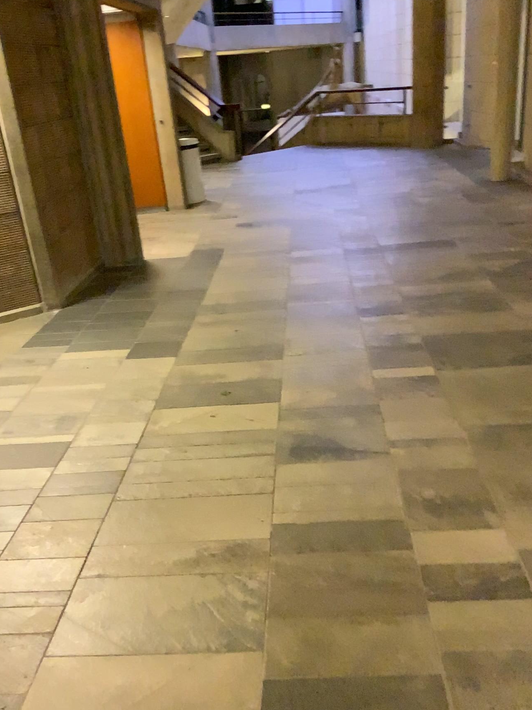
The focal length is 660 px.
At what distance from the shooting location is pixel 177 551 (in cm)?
215

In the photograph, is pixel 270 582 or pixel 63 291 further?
pixel 63 291

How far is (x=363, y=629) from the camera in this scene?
70.3 inches

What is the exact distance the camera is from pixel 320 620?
1833 mm

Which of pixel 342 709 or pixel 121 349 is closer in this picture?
pixel 342 709

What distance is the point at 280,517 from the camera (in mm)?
2275

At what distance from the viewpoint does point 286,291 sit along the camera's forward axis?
15.0ft

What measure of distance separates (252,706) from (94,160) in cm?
429

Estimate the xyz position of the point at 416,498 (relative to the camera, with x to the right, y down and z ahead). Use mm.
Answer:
(526, 503, 2300)

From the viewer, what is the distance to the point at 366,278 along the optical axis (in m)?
4.66

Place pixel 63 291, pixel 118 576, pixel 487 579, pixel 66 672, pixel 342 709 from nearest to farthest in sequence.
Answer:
pixel 342 709 → pixel 66 672 → pixel 487 579 → pixel 118 576 → pixel 63 291

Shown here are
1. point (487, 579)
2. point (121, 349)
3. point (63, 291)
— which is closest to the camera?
point (487, 579)

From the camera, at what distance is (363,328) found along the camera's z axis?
12.5ft

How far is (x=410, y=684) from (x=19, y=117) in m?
3.98

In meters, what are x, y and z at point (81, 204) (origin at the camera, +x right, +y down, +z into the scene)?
(-1.38, -1.13, 4.97)

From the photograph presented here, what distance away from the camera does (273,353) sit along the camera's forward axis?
3.60 meters

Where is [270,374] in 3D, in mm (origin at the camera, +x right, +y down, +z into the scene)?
(25, 101, 3346)

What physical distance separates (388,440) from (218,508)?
0.77 metres

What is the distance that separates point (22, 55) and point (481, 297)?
3303mm

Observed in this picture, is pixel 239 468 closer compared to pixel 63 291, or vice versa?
pixel 239 468

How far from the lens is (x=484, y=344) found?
137 inches

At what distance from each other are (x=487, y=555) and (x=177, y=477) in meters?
1.17

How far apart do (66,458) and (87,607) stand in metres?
0.92
